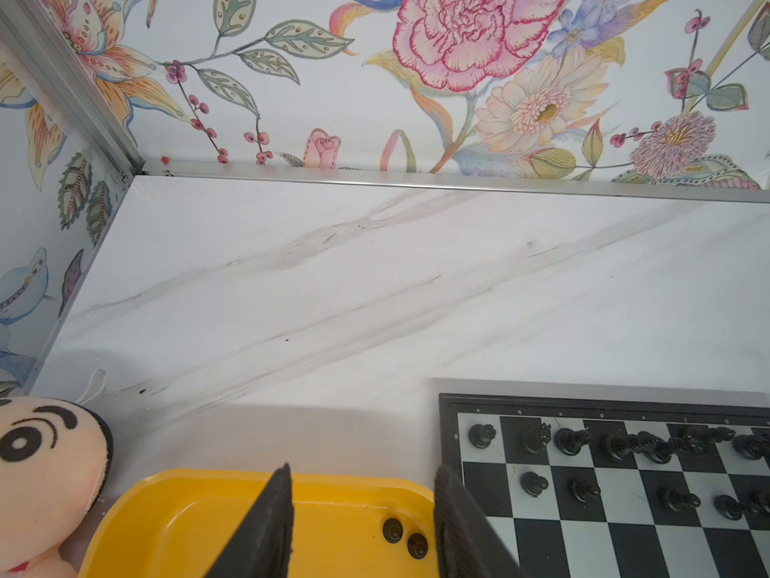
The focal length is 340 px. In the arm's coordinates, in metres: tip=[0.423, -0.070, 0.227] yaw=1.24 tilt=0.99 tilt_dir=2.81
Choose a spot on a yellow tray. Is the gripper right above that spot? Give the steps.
Yellow tray: at (165, 530)
Going straight down, the gripper lands at: (359, 499)
Gap right in the picture ≈ -0.153 m
Gap up in the picture ≈ -0.018 m
Picture right, in the arm's axes = (cos(yaw), sin(yaw)) = (cos(1.24), sin(1.24)) = (0.325, 0.946)
Picture up, in the arm's axes = (-sin(yaw), cos(yaw)) = (-0.946, 0.325)
Move = gap right * picture right + gap up * picture up = -0.153 * (0.325, 0.946) + (-0.018) * (-0.946, 0.325) = (-0.033, -0.151) m
Target = tip + move = (0.423, -0.070) + (-0.033, -0.151) = (0.390, -0.221) m
Length of the move = sqrt((-0.033)^2 + (-0.151)^2) = 0.155 m
Lined up (within 0.02 m)? 0.155 >= 0.02, so no
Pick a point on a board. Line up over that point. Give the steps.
Board: at (612, 549)
Going straight down, the gripper lands at: (359, 499)
Gap right in the picture ≈ 0.187 m
Gap up in the picture ≈ -0.032 m
Picture right, in the arm's axes = (cos(yaw), sin(yaw)) = (cos(1.24), sin(1.24)) = (0.325, 0.946)
Picture up, in the arm's axes = (-sin(yaw), cos(yaw)) = (-0.946, 0.325)
Move = gap right * picture right + gap up * picture up = 0.187 * (0.325, 0.946) + (-0.032) * (-0.946, 0.325) = (0.091, 0.167) m
Target = tip + move = (0.423, -0.070) + (0.091, 0.167) = (0.514, 0.097) m
Length of the move = sqrt(0.091^2 + 0.167^2) = 0.190 m
Already lined up (within 0.02 m)? 0.190 >= 0.02, so no
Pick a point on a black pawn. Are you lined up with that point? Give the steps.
Black pawn: at (568, 439)
Going straight down, the gripper lands at: (359, 499)
Gap right in the picture ≈ 0.167 m
Gap up in the picture ≈ 0.037 m
Picture right, in the arm's axes = (cos(yaw), sin(yaw)) = (cos(1.24), sin(1.24)) = (0.325, 0.946)
Picture up, in the arm's axes = (-sin(yaw), cos(yaw)) = (-0.946, 0.325)
Move = gap right * picture right + gap up * picture up = 0.167 * (0.325, 0.946) + 0.037 * (-0.946, 0.325) = (0.019, 0.170) m
Target = tip + move = (0.423, -0.070) + (0.019, 0.170) = (0.442, 0.100) m
Length of the move = sqrt(0.019^2 + 0.170^2) = 0.171 m
Lined up (within 0.02 m)? 0.171 >= 0.02, so no
